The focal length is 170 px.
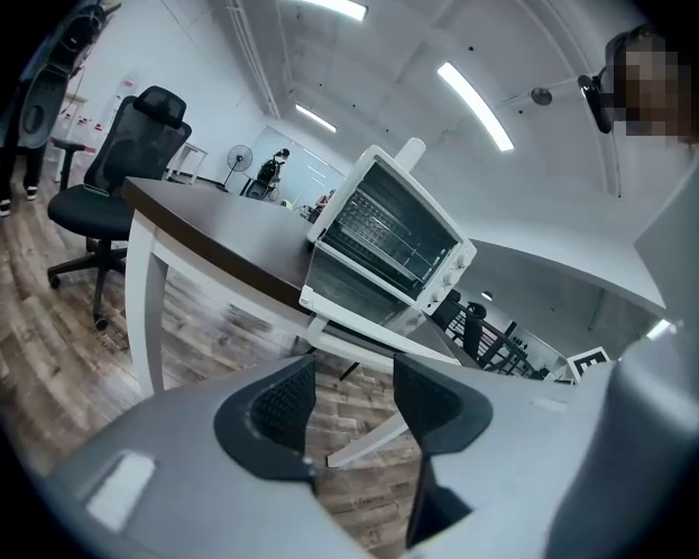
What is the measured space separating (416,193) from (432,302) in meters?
0.293

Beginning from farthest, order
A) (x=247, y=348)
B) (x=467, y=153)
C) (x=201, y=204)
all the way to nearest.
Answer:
(x=467, y=153), (x=247, y=348), (x=201, y=204)

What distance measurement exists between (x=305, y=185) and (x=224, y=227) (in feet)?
15.556

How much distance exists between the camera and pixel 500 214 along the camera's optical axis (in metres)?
2.192

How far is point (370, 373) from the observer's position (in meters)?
1.279

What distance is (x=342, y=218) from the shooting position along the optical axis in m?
0.355

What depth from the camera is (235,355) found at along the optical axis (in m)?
0.726

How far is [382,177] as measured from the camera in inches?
12.86

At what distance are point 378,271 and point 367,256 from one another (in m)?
0.050

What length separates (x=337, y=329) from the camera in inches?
7.14

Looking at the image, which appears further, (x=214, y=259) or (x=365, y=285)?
(x=365, y=285)

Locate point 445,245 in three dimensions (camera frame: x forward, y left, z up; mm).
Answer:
(415, -261, 92)

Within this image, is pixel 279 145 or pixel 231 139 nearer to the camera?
pixel 231 139

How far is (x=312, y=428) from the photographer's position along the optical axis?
0.633m

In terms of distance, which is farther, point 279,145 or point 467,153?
point 279,145

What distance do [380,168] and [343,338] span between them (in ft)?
1.098

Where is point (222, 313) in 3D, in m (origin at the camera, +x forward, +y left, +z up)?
(0.894, 0.776, -0.212)

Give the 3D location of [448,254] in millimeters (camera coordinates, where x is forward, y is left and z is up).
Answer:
(417, -267, 68)

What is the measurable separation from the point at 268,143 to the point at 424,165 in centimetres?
416.0

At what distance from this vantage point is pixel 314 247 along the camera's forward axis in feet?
1.076

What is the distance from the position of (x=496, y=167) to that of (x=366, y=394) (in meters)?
3.959

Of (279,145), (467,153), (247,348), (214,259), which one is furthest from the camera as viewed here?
(279,145)

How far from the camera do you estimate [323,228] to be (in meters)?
0.331
